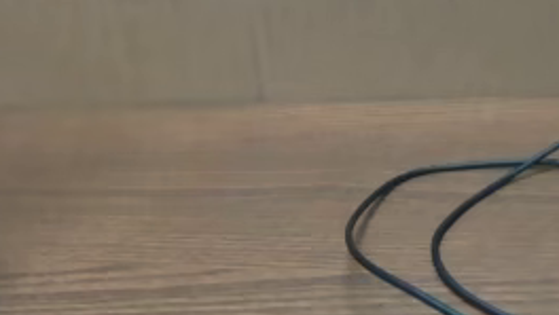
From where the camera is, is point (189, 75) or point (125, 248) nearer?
point (125, 248)

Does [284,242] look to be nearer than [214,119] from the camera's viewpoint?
Yes

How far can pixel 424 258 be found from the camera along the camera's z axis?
1.359 feet

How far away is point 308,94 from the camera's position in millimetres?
644

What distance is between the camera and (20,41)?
68.8 cm

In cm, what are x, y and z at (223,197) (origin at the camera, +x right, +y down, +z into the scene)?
(-4.1, 2.9, 50.9)

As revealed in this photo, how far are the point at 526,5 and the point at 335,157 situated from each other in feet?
0.683

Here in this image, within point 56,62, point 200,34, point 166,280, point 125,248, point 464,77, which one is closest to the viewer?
point 166,280

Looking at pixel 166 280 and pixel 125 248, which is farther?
pixel 125 248

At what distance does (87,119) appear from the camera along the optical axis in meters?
0.673

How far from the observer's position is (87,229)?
0.493 m

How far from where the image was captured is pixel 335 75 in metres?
0.629

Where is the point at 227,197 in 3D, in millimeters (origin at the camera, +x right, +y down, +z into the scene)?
(-37, 29, 508)

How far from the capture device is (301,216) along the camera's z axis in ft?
1.548

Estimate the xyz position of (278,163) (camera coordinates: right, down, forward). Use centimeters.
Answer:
(0.0, 0.4, 54.5)

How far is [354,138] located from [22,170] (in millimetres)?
282

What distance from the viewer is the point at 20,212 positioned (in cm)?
52.7

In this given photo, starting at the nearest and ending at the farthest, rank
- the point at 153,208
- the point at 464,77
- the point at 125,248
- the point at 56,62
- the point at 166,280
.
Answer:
the point at 166,280, the point at 125,248, the point at 153,208, the point at 464,77, the point at 56,62

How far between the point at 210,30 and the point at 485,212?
315 millimetres

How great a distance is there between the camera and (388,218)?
0.456 m

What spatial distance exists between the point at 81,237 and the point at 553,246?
0.309m

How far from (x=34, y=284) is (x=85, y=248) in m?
0.042

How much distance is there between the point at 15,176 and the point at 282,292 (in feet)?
0.947
